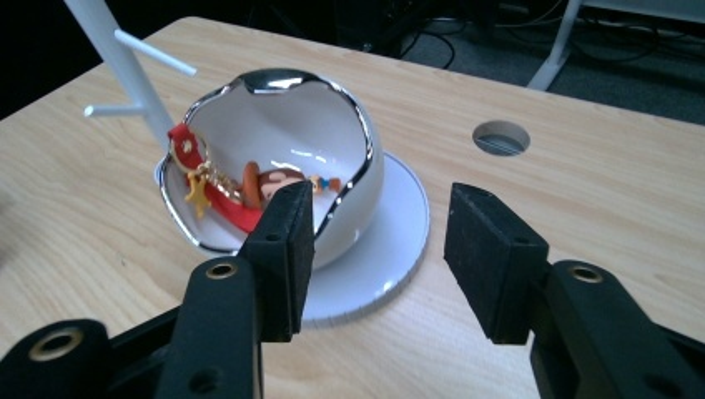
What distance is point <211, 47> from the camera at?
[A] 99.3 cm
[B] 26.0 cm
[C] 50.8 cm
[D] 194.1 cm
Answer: [C]
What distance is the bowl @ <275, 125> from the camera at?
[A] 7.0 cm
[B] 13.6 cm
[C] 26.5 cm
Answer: [C]
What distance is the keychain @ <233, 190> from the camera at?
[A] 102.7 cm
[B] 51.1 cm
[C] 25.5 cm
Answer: [C]
